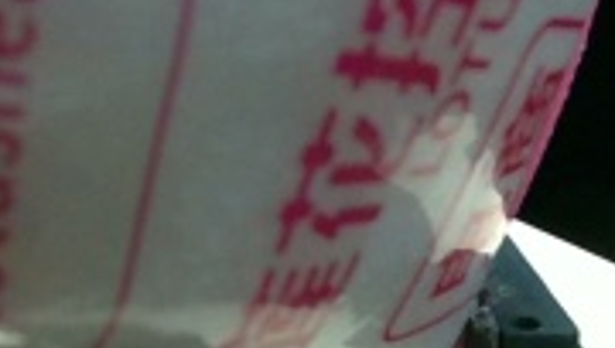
Query: Checking: how far is point 131,29 from my camera right now?
1) 146 millimetres
2) 271 millimetres
3) 43 millimetres
4) 79 millimetres
Result: 3) 43 millimetres
Query: What's the z-distance of point 490,339 from the camera?
1) 50 millimetres
2) 73 millimetres
Result: 2) 73 millimetres
Query: the depth at point 507,319?
1) 231 millimetres
2) 75 millimetres
3) 42 millimetres
4) 131 millimetres
Result: 2) 75 millimetres
Query: From the viewpoint of this shot, is point 510,322 under 40 millimetres away?
1) Yes
2) No
Result: 2) No
Query: What is the depth value of point 524,284?
1) 83 millimetres
2) 177 millimetres
3) 18 millimetres
4) 39 millimetres
Result: 1) 83 millimetres
Query: Could you check if point 29,15 is closer to the camera than 20 millimetres?
1) Yes
2) No
Result: 2) No
Query: Can you estimate how far point 29,15 is from point 507,319?
1) 109 millimetres
2) 54 millimetres
3) 27 millimetres
4) 219 millimetres
Result: 2) 54 millimetres
